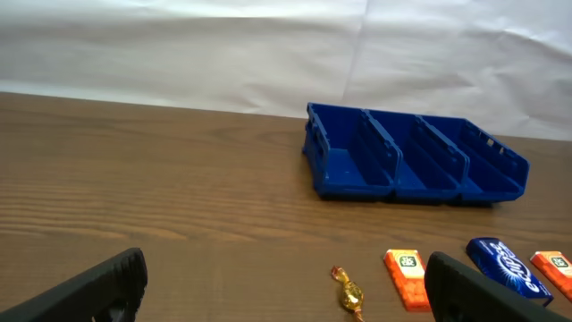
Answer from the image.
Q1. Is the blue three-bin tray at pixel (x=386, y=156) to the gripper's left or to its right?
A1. Right

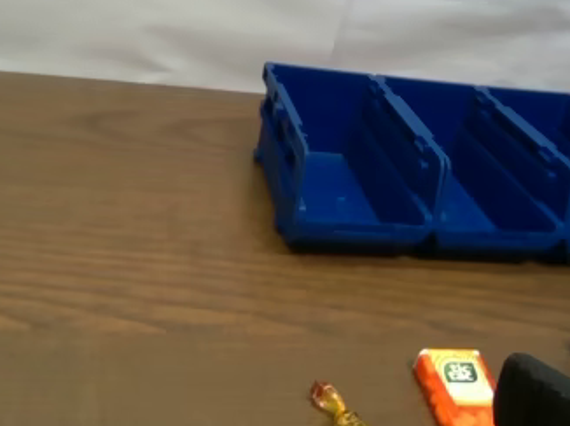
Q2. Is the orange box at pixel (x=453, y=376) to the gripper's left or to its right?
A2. Right

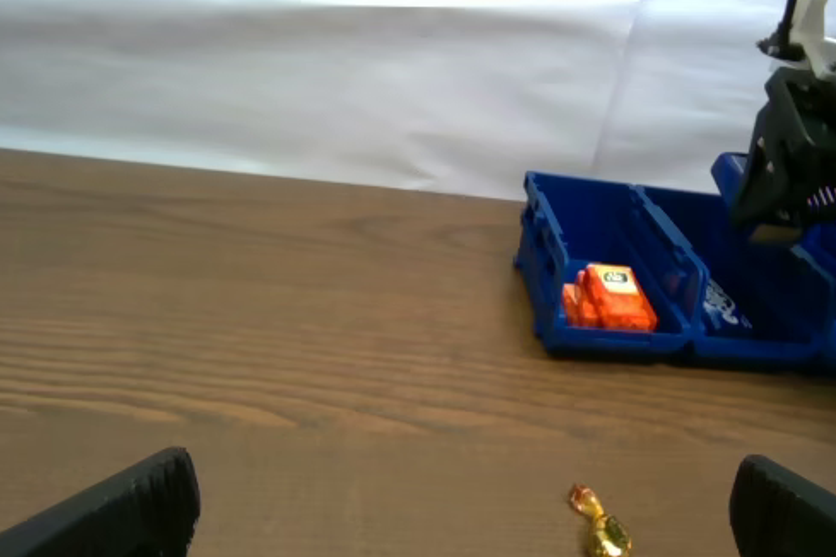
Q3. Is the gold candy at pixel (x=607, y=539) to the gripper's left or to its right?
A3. Right

